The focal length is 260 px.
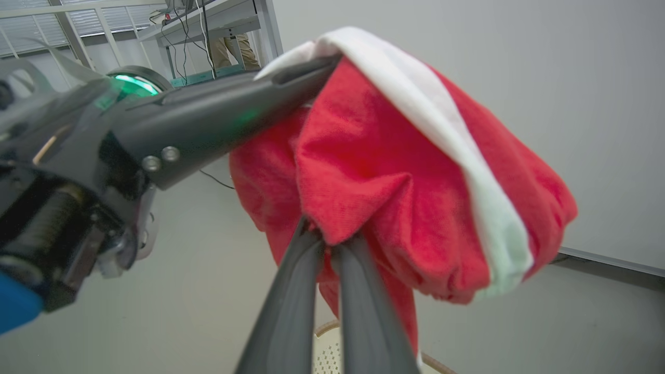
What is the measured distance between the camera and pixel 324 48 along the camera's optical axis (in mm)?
88

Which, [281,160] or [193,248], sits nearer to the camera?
[281,160]

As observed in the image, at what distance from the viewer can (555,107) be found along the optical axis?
45.9 cm

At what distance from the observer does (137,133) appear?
76mm

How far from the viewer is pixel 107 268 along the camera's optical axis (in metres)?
0.076

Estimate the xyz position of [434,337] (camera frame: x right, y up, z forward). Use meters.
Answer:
(0.221, -0.322, 0.533)

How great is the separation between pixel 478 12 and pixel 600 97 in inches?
10.23

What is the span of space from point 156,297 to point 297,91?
3.052 ft

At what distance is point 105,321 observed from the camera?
715 mm

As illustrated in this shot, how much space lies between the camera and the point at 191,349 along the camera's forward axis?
598 millimetres

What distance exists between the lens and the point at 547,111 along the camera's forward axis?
0.470m

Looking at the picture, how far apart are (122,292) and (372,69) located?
1.076m

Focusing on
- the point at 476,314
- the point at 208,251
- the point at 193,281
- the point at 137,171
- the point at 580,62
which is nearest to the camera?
the point at 137,171

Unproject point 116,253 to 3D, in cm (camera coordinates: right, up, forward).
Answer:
(-6.4, -2.0, 7.4)

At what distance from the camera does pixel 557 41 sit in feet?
1.354

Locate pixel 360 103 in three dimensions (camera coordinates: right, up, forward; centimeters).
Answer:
(0.9, 2.6, 7.9)

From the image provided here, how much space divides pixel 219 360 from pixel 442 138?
2.284 feet

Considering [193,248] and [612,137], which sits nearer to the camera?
[612,137]

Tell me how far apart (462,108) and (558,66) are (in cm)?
53.7

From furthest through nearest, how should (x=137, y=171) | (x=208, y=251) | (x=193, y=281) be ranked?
(x=208, y=251) → (x=193, y=281) → (x=137, y=171)

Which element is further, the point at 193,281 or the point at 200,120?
the point at 193,281

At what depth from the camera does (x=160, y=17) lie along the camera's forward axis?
136.6 cm

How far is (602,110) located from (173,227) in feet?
4.487
